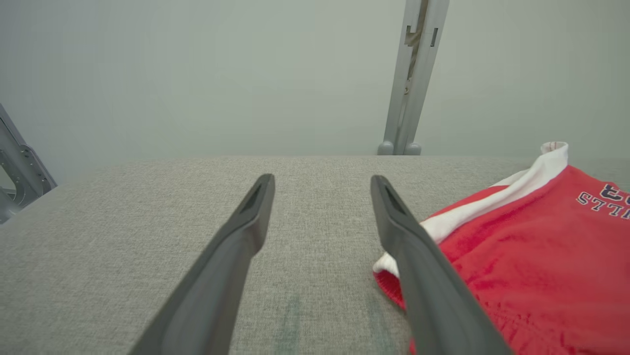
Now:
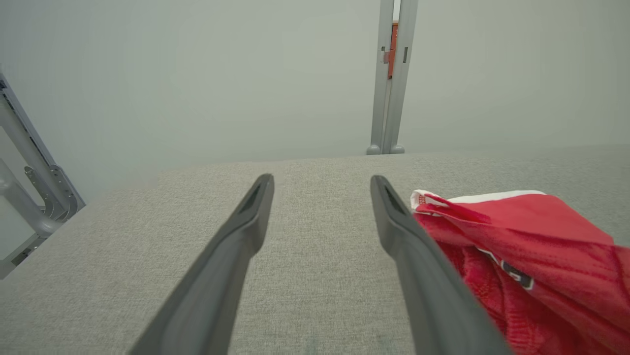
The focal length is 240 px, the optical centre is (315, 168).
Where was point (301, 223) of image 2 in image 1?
[309, 256]
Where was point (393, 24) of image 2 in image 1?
[423, 2]
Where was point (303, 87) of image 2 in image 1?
[311, 69]
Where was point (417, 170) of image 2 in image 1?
[459, 180]
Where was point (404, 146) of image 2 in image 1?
[420, 145]
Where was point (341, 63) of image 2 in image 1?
[357, 43]
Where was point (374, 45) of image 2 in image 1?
[398, 24]
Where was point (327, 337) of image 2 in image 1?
out of view
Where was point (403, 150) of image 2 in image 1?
[420, 149]
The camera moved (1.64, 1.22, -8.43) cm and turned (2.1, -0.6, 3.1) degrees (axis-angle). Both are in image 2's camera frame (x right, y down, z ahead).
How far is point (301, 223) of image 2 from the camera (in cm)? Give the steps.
Same point in image 1: (309, 256)
Lens distortion: small
Without the rotation = (309, 256) rotated by (-2.1, 0.6, -3.1) degrees = (317, 266)
Disparity in y = 266 − 223 = 43 px
Pixels from centre = 266 − 168 = 98 px
Depth = (focal length × move down − pixels from centre × move ahead) ÷ disparity = (240 × 1.22 − 98 × (-8.43)) ÷ 43 = (292.8 − (-826.14)) ÷ 43 = 1118.94 ÷ 43 = 26.0 cm
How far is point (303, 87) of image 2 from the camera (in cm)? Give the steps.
Same point in image 1: (311, 69)
Lens distortion: small
Without the rotation = (311, 69) rotated by (-2.1, 0.6, -3.1) degrees = (309, 79)
Disparity in y = 79 − 87 = -8 px, too small to triangulate
Depth by eye ≈ 61.9 cm
